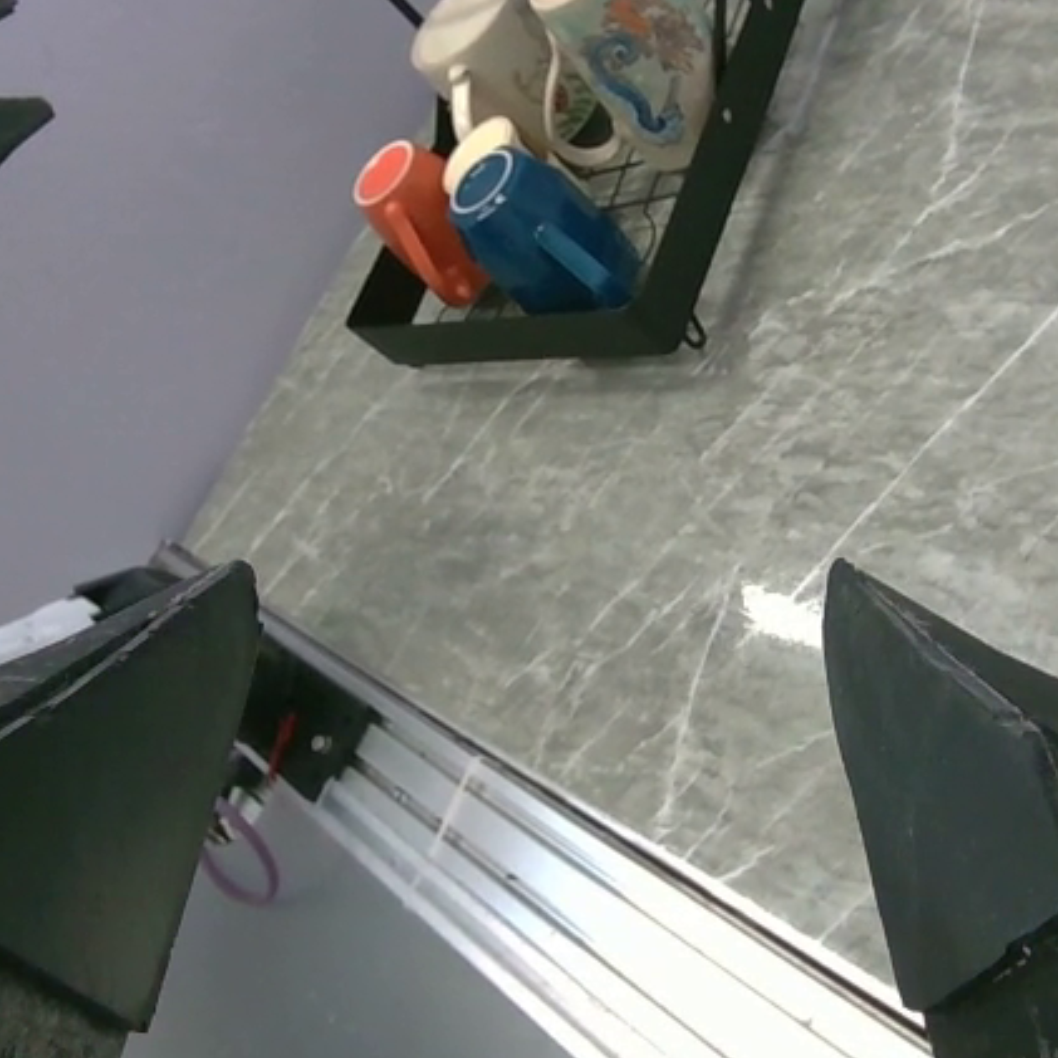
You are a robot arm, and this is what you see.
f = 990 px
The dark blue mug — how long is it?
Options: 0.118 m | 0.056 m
0.118 m
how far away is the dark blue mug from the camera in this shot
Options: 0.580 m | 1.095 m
0.580 m
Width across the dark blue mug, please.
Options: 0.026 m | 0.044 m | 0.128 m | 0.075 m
0.075 m
